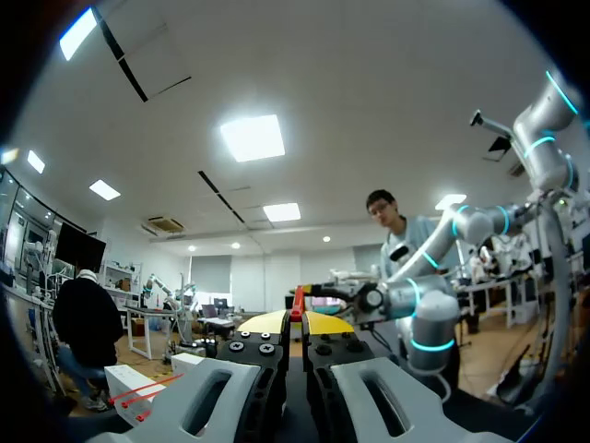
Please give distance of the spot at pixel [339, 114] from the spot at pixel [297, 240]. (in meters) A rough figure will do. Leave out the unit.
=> 3.4
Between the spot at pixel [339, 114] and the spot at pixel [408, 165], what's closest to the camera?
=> spot at pixel [339, 114]
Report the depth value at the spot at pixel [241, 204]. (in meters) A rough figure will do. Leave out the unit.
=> 3.2
